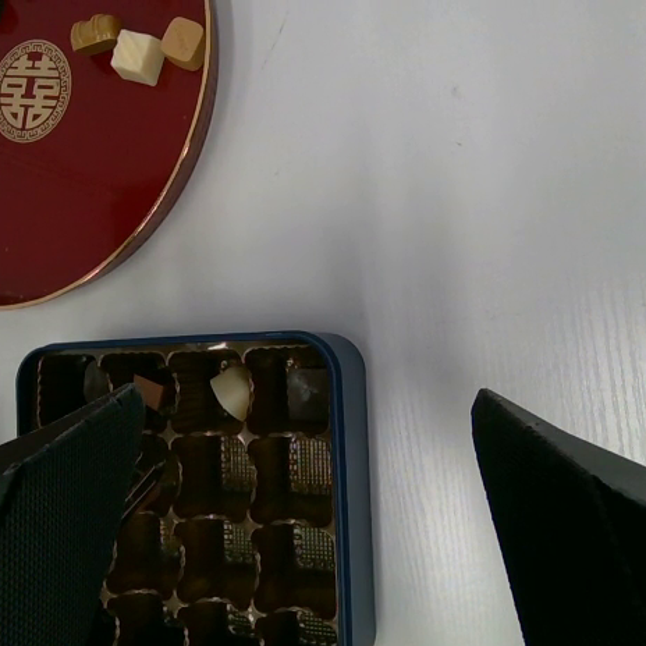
Question: I need the approach-axis distance from the fingertips to the tray @ <240, 570>. Answer in cm.
Answer: 1.1 centimeters

Question: In which direction and by how much should the end effector translate sideways to align with the red plate @ <24, 166>?
(A) left 19.6 centimeters
(B) right 19.6 centimeters
Answer: (A)

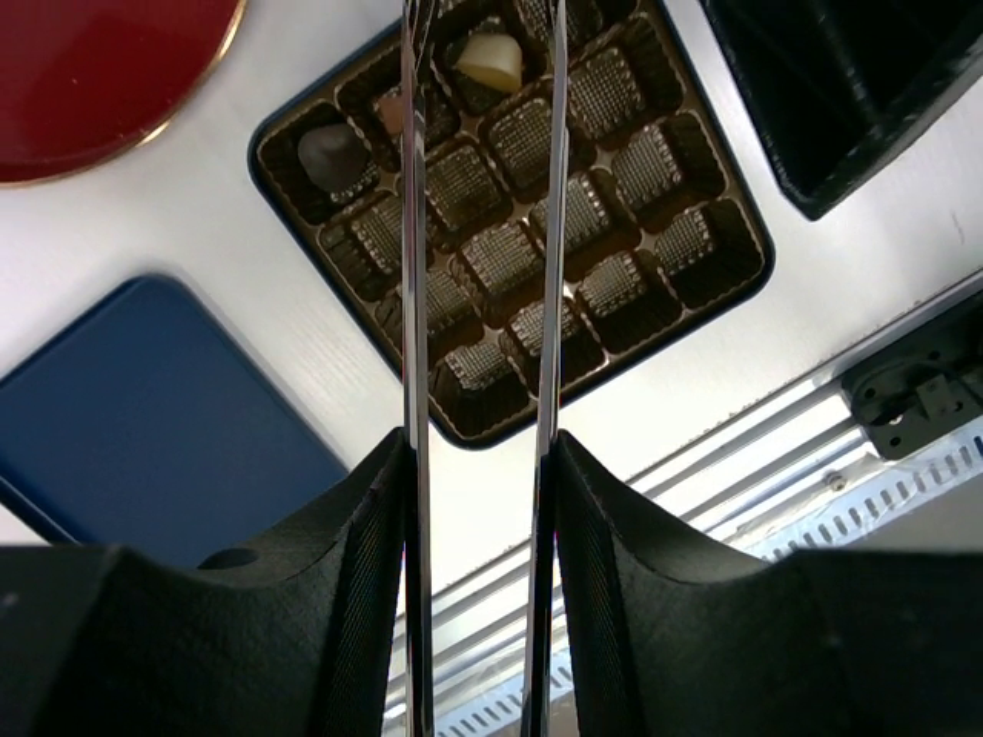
Question: I need the approach-axis distance from the fingertips to the red plate @ <97, 72>.
(A) 180.6 centimeters
(B) 43.7 centimeters
(C) 88.8 centimeters
(D) 21.5 centimeters
Answer: (D)

Question: In which direction and by how much should the end effector translate sideways to align with the red plate @ <97, 72>?
(A) right 18.6 centimeters
(B) left 18.6 centimeters
Answer: (B)

